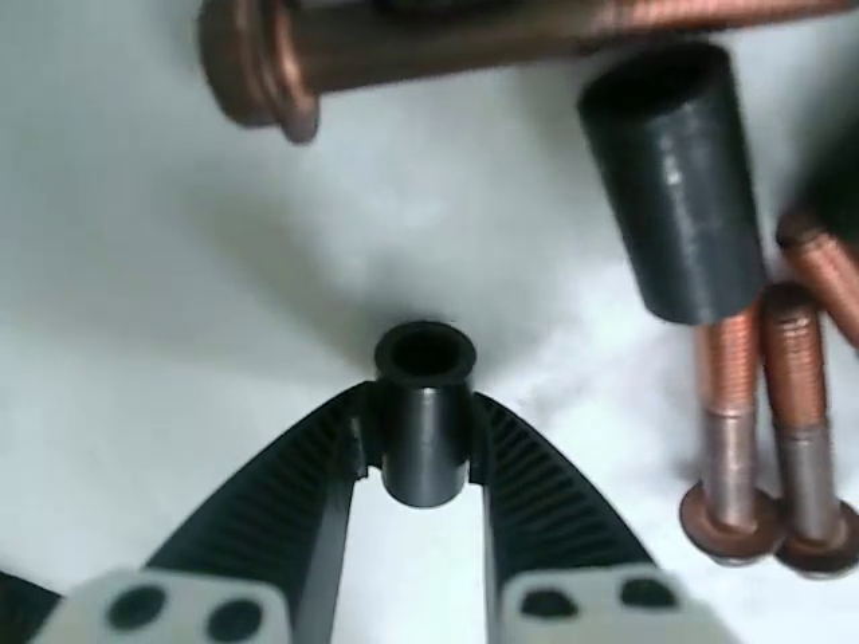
Suppose this photo were printed on window glass so it reads correctly from indoors. Seen from outdoors, is the small black sleeve at <426, 404> to the right or left of the larger black sleeve at <674, 188>? -> right
If the larger black sleeve at <674, 188> is going to bump into the small black sleeve at <426, 404> by moving sideways, it has to move which way in the picture, right or left? -> left
